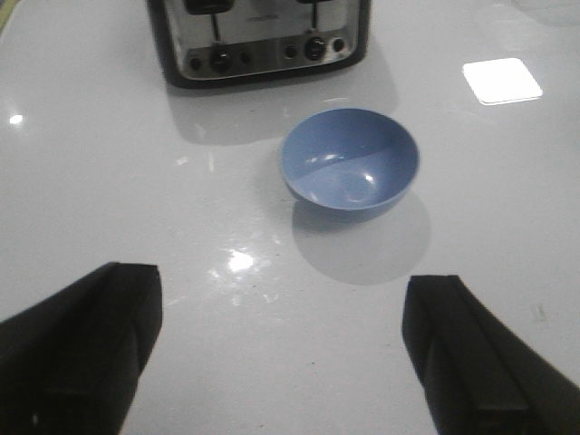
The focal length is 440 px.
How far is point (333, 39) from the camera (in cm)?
54.7
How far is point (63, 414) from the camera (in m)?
0.070
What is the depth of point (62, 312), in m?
0.083
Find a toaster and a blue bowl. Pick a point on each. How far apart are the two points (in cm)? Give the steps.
Toaster: at (214, 43), depth: about 52.8 cm
Blue bowl: at (349, 159), depth: about 48.1 cm
Offset in the image plane: about 20.9 cm
Depth offset = 52.8 - 48.1 = 4.7 cm
Straight-line distance = sqrt(offset in the image plane^2 + depth offset^2) = sqrt(20.9^2 + 4.7^2) = 21.4 cm
